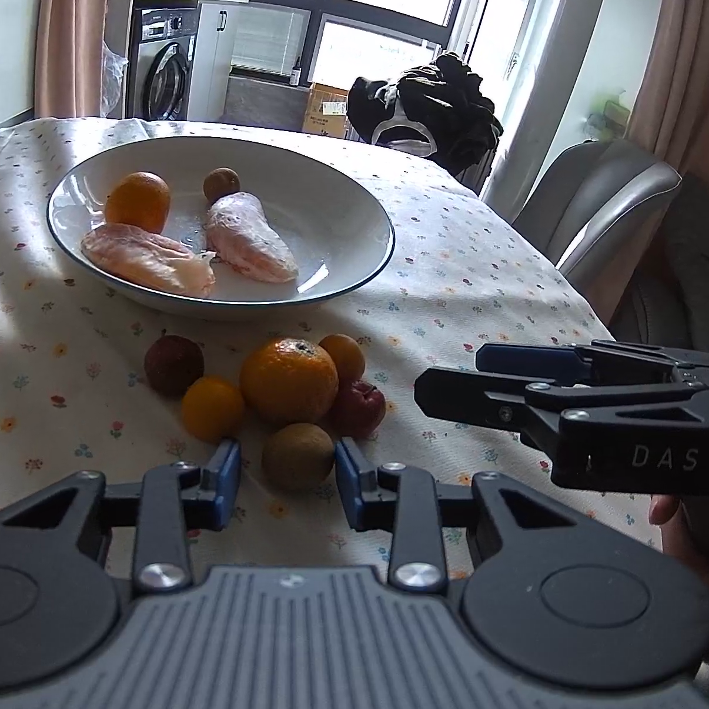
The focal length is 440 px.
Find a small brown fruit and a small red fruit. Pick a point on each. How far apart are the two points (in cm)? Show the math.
Small brown fruit: pixel (220, 184), depth ≈ 28.7 cm
Small red fruit: pixel (358, 407), depth ≈ 18.1 cm
Difference across the image ≈ 15.7 cm
Depth difference = 28.7 − 18.1 = 10.6 cm
Straight-line distance = √(difference across the image² + depth difference²) = √(15.7² + 10.6²) = 18.9 cm
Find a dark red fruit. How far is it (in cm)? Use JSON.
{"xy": [173, 365], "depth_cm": 17.7}
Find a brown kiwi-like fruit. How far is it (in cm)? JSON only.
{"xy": [298, 457], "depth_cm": 15.1}
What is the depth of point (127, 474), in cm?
15.3
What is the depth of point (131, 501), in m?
0.089
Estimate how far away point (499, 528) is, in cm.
6.7
